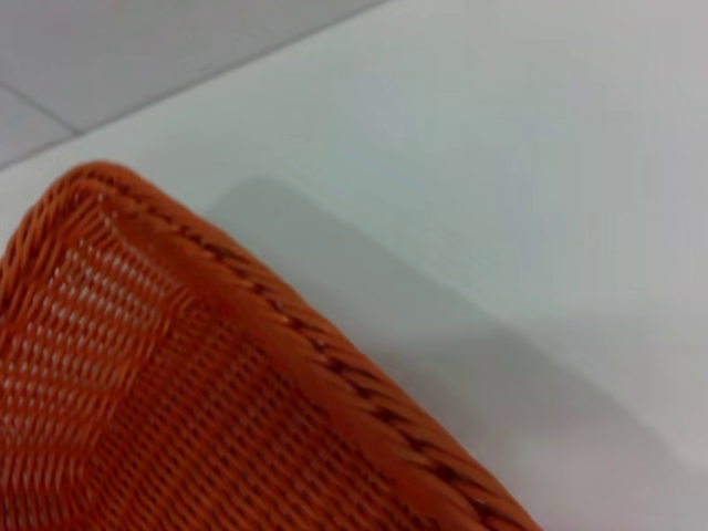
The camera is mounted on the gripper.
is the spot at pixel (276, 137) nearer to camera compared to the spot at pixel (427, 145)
no
